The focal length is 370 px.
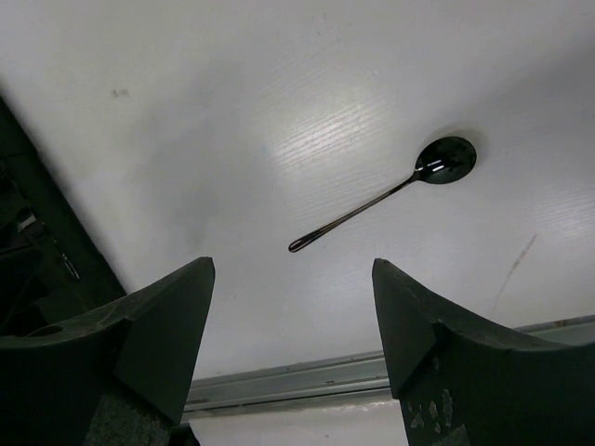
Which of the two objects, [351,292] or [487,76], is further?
[351,292]

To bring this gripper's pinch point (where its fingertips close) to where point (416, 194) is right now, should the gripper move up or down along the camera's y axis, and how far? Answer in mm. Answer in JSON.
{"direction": "up", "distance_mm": 43}

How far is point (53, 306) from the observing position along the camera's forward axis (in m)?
0.595

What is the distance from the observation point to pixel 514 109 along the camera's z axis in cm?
28.6

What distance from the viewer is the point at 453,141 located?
292 mm

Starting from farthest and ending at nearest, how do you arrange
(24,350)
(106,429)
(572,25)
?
(572,25) > (106,429) > (24,350)

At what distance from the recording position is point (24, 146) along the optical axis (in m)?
0.477

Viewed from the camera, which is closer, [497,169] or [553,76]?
[553,76]

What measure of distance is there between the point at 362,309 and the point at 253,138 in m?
0.216

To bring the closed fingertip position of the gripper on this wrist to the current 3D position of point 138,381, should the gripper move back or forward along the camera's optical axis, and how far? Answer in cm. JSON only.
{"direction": "back", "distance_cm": 6.4}

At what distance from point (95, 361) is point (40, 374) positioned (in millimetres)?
14

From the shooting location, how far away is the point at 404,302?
101mm

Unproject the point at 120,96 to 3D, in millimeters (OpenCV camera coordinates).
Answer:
(-212, -142, 413)

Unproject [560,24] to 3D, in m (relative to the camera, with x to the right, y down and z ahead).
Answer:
(0.183, -0.141, 0.259)

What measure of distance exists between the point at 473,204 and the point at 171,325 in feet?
0.952

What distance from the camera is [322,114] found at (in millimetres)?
341

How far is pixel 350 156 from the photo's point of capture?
34.5 centimetres

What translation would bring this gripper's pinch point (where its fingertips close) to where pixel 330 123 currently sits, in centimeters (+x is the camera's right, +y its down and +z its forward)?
(2.9, -11.0, 19.1)

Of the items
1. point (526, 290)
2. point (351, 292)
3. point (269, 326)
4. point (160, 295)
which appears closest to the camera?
point (160, 295)

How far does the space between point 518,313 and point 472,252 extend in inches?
2.94

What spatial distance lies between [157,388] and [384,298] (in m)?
0.076

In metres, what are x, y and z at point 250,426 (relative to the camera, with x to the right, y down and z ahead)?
(-0.080, 0.299, 0.524)

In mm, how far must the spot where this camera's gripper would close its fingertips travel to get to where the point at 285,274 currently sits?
272

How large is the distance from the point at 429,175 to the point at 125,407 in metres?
0.287

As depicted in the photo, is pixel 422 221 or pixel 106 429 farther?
pixel 422 221

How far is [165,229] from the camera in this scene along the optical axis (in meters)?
0.458

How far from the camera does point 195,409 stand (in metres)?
0.570
